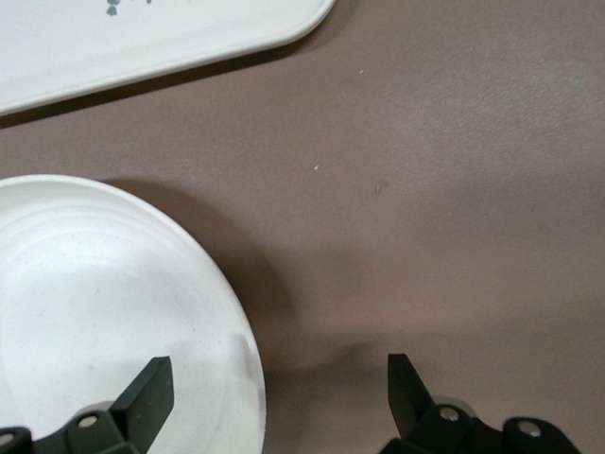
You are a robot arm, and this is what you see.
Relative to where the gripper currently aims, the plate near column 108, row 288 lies 8.6 cm left and 2.9 cm up.
